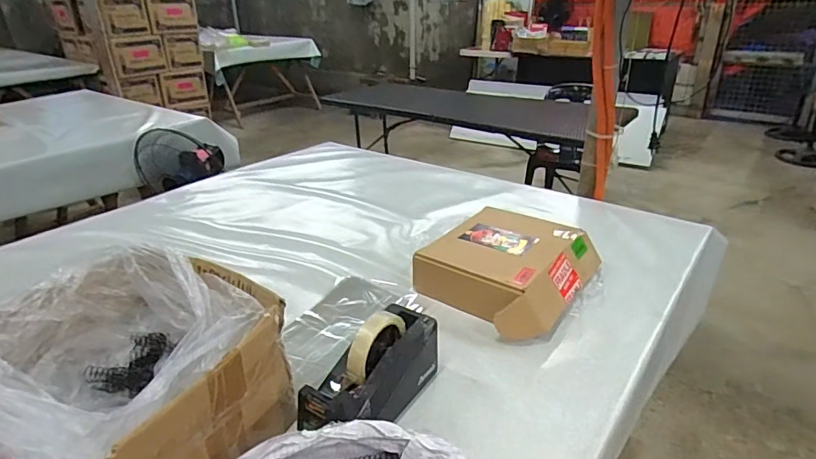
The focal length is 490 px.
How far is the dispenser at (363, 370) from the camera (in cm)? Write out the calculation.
Edges: (414, 310), (299, 430)
Actual span ≈ 20.0 cm
Apparent span = √((414 − 299)² + (430 − 310)²) = 166 px
Distance from the camera = focal length × actual span / apparent span = 490 × 20.0 / 166 = 59.0 cm
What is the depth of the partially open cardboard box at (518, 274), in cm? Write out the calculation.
Edges: (416, 251), (555, 326)
Actual span ≈ 27.9 cm
Apparent span = √((555 − 416)² + (326 − 251)²) = 158 px
Distance from the camera = focal length × actual span / apparent span = 490 × 27.9 / 158 = 86.5 cm
